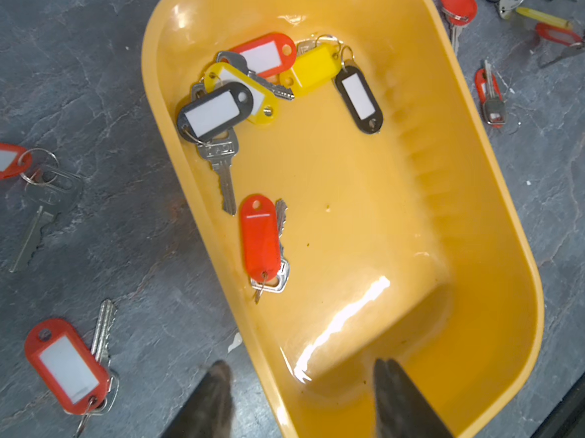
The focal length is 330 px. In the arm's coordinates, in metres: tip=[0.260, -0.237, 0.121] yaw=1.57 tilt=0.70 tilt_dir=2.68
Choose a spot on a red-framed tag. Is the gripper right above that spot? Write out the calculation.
Red-framed tag: pixel (75, 377)
Where the gripper would land: (260, 326)
Gap right in the image ≈ -0.081 m
Gap up in the image ≈ -0.030 m
Image right, in the arm's axes = (cos(yaw), sin(yaw)) = (cos(1.57), sin(1.57)) = (0.001, 1.000)
Image up, in the arm's axes = (-sin(yaw), cos(yaw)) = (-1.000, 0.001)
Move = gap right × image right + gap up × image up = -0.081 × (0.001, 1.000) + (-0.030) × (-1.000, 0.001) = (0.030, -0.081) m
New position = tip + move = (0.260, -0.237) + (0.030, -0.081) = (0.290, -0.318) m
Length of the move = √(0.030² + (-0.081)²) = 0.086 m
Lined up (within 0.02 m)? 0.086 ≥ 0.02, so no
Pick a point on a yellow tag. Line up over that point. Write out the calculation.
Yellow tag: pixel (314, 69)
Where the gripper would land: (260, 326)
Gap right in the image ≈ 0.048 m
Gap up in the image ≈ 0.141 m
Image right, in the arm's axes = (cos(yaw), sin(yaw)) = (cos(1.57), sin(1.57)) = (0.001, 1.000)
Image up, in the arm's axes = (-sin(yaw), cos(yaw)) = (-1.000, 0.001)
Move = gap right × image right + gap up × image up = 0.048 × (0.001, 1.000) + 0.141 × (-1.000, 0.001) = (-0.141, 0.048) m
New position = tip + move = (0.260, -0.237) + (-0.141, 0.048) = (0.119, -0.189) m
Length of the move = √((-0.141)² + 0.048²) = 0.149 m
Lined up before the move (within 0.02 m)? 0.149 ≥ 0.02, so no
